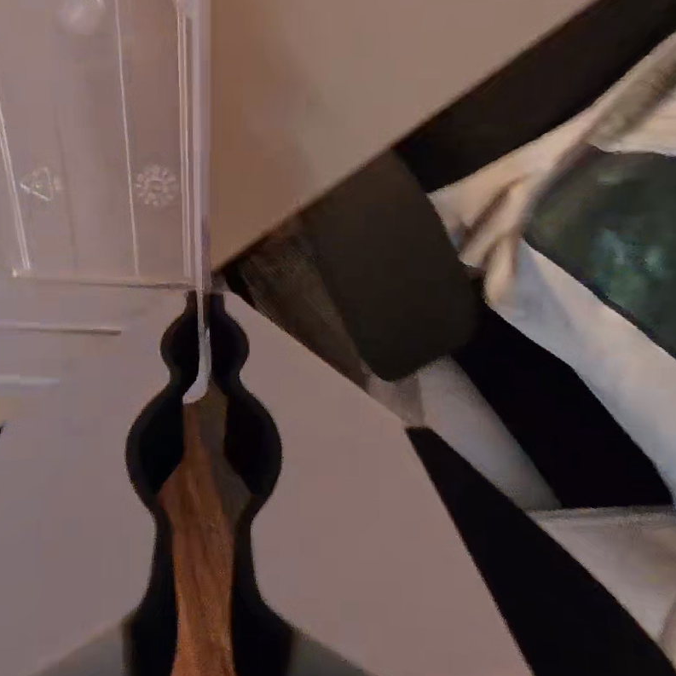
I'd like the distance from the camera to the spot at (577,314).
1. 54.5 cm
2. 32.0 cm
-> 1.
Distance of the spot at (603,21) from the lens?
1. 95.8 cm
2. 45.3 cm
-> 2.
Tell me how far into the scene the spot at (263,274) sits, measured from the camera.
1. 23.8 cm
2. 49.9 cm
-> 2.
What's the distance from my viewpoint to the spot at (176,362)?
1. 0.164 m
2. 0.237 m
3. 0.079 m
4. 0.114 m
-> 4.
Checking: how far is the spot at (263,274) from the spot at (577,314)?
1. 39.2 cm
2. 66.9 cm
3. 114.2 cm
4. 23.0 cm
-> 4.
